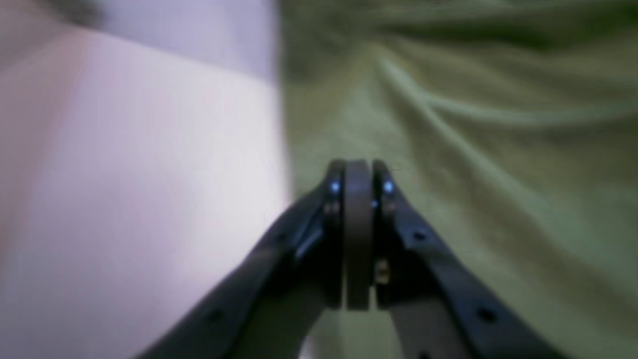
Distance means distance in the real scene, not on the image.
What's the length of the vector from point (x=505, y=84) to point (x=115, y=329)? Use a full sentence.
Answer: Measured point to point, point (x=505, y=84) and point (x=115, y=329) are 26.4 centimeters apart.
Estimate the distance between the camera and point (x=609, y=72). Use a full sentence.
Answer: Seen from the camera, point (x=609, y=72) lies at a depth of 19.6 centimeters.
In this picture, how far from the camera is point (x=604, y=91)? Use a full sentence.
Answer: In camera coordinates, point (x=604, y=91) has a depth of 19.3 centimeters.
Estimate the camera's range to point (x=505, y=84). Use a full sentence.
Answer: Point (x=505, y=84) is at a depth of 20.4 centimeters.
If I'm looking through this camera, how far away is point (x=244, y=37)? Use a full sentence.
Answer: As far as I can tell, point (x=244, y=37) is 23.7 centimeters from the camera.
